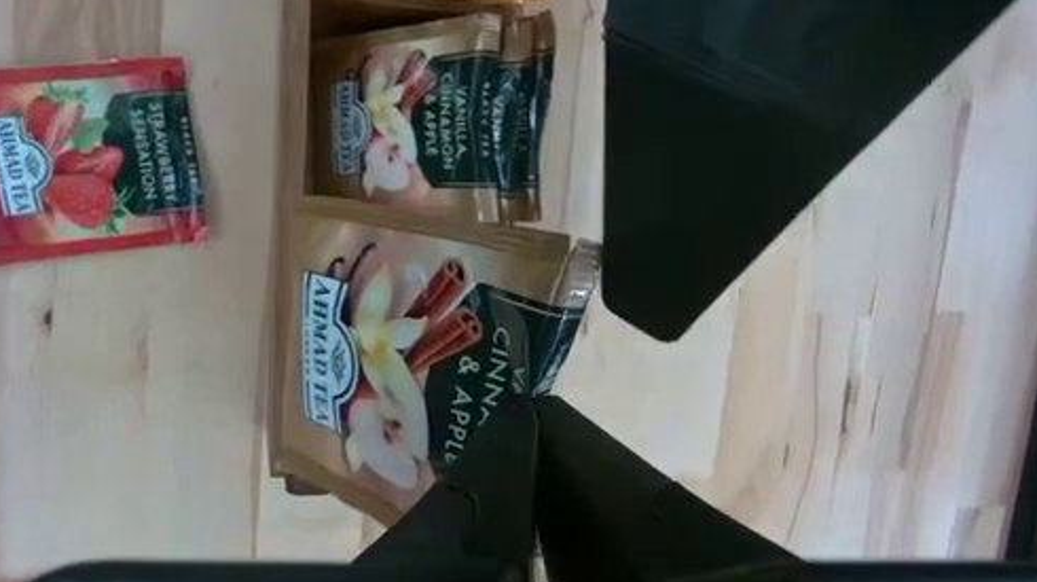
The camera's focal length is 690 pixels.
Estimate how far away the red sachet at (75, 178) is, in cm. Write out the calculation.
Real size ≈ 6.4 cm
Edges: (62, 66), (84, 253)
Apparent size = √((84 − 62)² + (253 − 66)²) = 188 px
Depth = focal length × real size ÷ apparent size = 690 × 6.4 ÷ 188 = 23.5 cm
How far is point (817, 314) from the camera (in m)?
0.349
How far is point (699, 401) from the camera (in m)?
0.335
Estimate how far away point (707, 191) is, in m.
0.076
